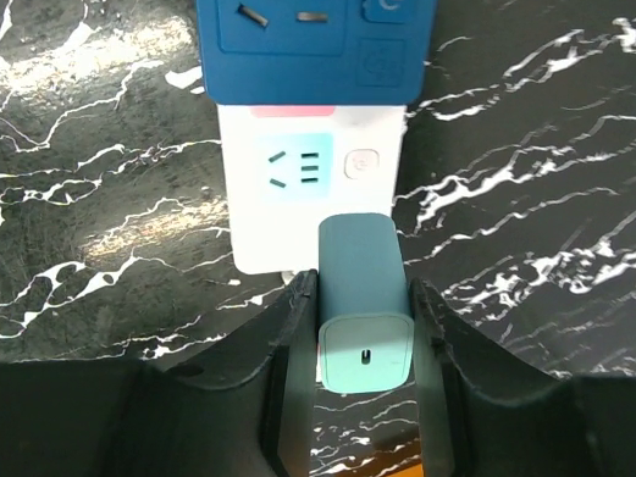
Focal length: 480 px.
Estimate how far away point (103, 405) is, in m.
0.037
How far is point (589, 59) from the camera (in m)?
0.252
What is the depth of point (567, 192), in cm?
30.9
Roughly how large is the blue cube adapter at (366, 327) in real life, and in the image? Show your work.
Physical span ≈ 5.7 cm
Opposite edges: (366, 214), (366, 392)
Span in pixels = 392 − 214 = 178 px
